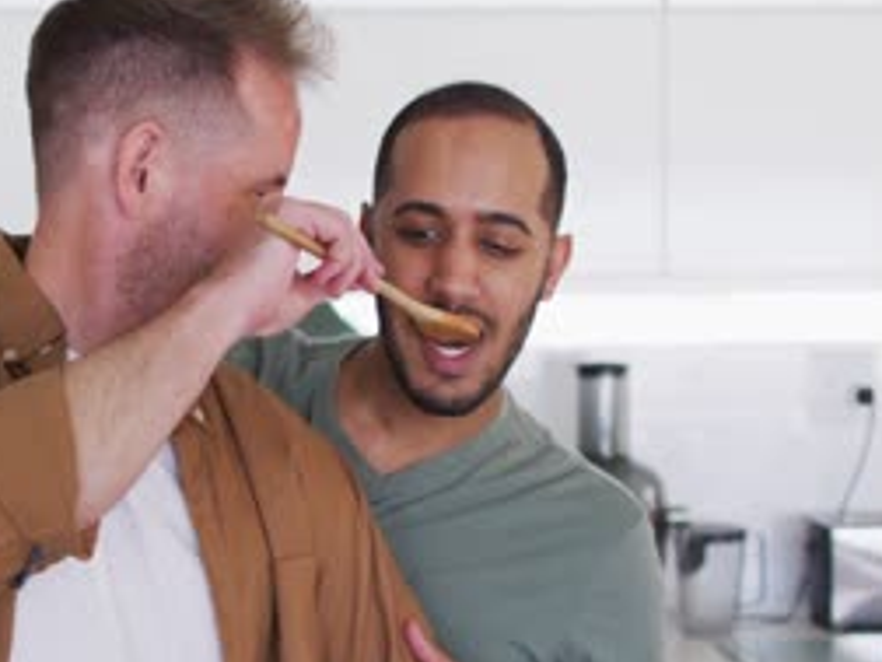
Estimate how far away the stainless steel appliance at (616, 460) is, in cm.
273.4
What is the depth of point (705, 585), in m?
2.662
